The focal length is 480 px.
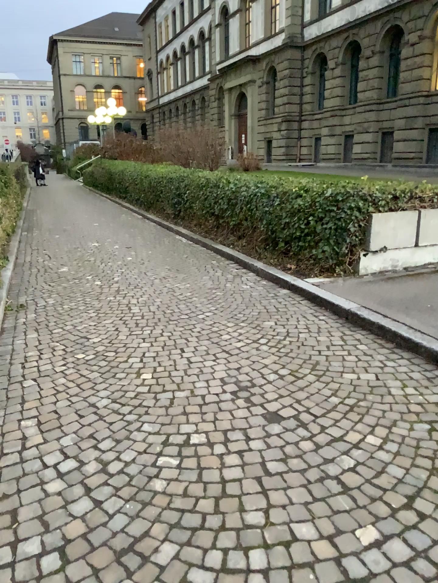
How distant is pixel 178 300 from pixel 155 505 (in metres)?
3.01

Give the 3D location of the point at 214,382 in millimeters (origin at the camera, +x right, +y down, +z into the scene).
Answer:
(-24, 655, 3232)

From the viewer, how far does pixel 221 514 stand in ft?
6.65

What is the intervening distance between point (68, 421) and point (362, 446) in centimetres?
164

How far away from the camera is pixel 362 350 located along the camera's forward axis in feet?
12.1

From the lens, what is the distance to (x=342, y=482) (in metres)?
2.21

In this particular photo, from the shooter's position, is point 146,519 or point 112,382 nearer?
point 146,519

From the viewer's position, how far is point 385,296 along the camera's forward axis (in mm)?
4621

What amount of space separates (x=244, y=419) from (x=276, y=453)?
0.37 m

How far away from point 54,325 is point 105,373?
1.24 m

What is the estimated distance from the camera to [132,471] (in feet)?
7.64

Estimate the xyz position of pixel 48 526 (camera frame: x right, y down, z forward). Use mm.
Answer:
(-709, 1005, 2008)

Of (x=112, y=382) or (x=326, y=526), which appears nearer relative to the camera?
(x=326, y=526)

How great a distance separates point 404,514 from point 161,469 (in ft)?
3.61

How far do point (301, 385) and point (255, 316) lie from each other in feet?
4.63

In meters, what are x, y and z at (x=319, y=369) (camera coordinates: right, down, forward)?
(0.72, 0.59, 3.41)

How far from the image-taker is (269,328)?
4.24 m

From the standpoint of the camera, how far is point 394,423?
8.79 feet

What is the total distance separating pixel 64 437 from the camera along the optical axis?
8.63 ft

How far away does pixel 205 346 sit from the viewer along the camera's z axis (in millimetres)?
3846
